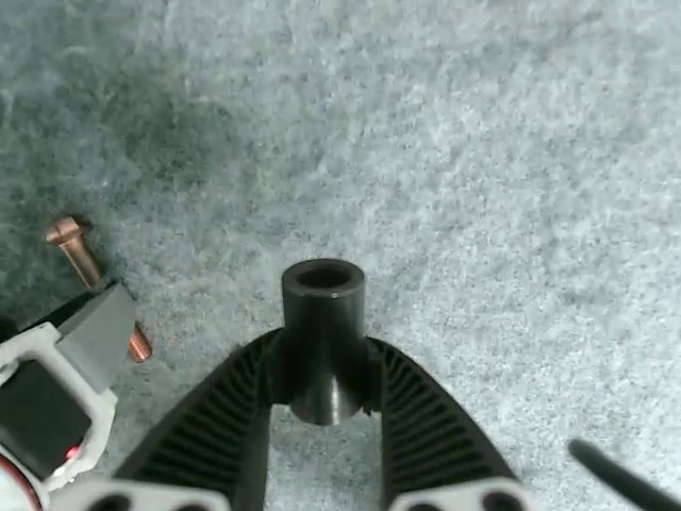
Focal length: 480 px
Question: How far is the black cylindrical sleeve at x=322, y=309 away from the spot at x=265, y=413? No need to be exact.
Answer: 3 centimetres

Question: Is the black cylindrical sleeve at x=322, y=309 more distant from the camera than 20 centimetres?
a: Yes
b: No
Answer: b

Question: Which is further into the scene, the spot at x=146, y=322 or the spot at x=441, y=417?
a: the spot at x=146, y=322
b: the spot at x=441, y=417
Answer: a

Question: Looking at this photo, is the spot at x=192, y=40 farther from the camera than the spot at x=265, y=413?
a: No
b: Yes
Answer: b

Question: What is the Euclidean distance between the spot at x=192, y=40 and the spot at x=195, y=336?
a: 13 centimetres
b: 8 centimetres
c: 22 centimetres
d: 37 centimetres
Answer: a

Question: Give me the range from the camera to the spot at x=375, y=208.
a: 41 centimetres
b: 20 centimetres
Answer: b

Question: What's the depth of the spot at x=133, y=254 in this frame?
a: 135 centimetres
b: 22 centimetres
c: 40 centimetres
d: 73 centimetres
Answer: b

